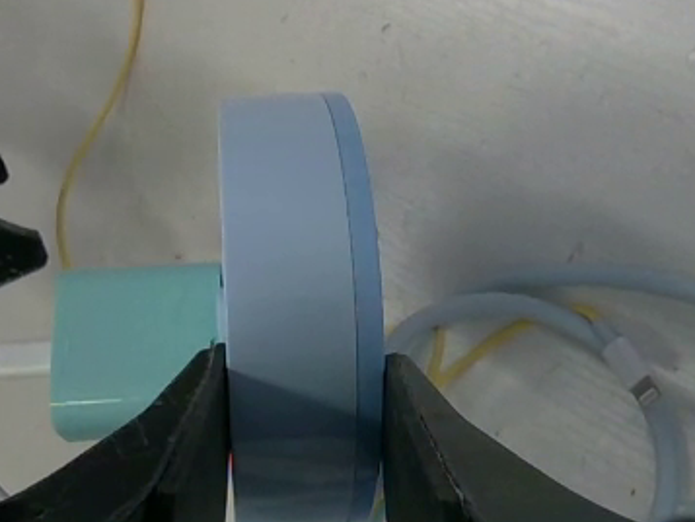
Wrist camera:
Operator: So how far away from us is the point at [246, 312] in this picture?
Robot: 12.7 centimetres.
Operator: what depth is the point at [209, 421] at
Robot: 11.0 centimetres.
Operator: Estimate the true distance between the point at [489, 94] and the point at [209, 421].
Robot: 17.5 centimetres.
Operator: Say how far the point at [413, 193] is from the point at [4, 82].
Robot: 23.8 centimetres.
